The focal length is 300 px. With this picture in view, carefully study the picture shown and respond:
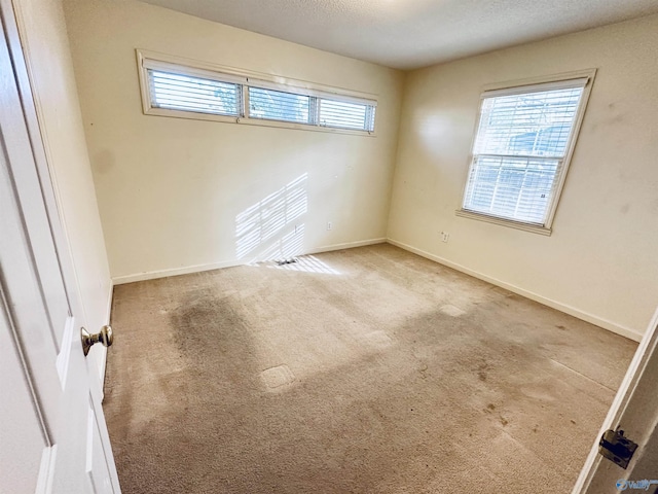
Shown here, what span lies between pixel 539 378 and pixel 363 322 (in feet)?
4.20

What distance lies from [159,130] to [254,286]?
1.78 m

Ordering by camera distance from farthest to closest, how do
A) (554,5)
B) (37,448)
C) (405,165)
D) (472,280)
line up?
(405,165) → (472,280) → (554,5) → (37,448)

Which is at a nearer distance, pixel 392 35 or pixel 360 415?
pixel 360 415

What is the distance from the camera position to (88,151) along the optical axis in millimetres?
2596

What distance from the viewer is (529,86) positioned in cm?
296

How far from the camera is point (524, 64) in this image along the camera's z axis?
2.98 m

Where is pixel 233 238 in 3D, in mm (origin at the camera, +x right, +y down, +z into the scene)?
(-1138, -105, 3541)

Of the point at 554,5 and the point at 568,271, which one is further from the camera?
the point at 568,271

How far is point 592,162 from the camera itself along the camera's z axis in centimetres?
265

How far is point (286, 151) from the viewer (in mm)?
3604

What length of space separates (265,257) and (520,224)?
2.99 m

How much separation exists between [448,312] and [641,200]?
5.81ft

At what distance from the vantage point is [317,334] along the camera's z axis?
2.35m

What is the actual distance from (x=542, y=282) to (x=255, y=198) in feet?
10.8

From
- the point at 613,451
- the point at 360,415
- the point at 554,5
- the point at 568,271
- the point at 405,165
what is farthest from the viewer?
the point at 405,165

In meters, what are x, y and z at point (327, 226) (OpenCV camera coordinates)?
(-0.02, -0.29, 4.29)

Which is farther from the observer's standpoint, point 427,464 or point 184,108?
point 184,108

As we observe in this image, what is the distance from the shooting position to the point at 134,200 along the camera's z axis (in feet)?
9.52

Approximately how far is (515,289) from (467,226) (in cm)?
91

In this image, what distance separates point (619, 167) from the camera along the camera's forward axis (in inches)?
98.5

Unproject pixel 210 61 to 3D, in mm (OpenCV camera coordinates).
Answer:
(-1169, -1827, 2914)

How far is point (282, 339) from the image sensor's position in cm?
227
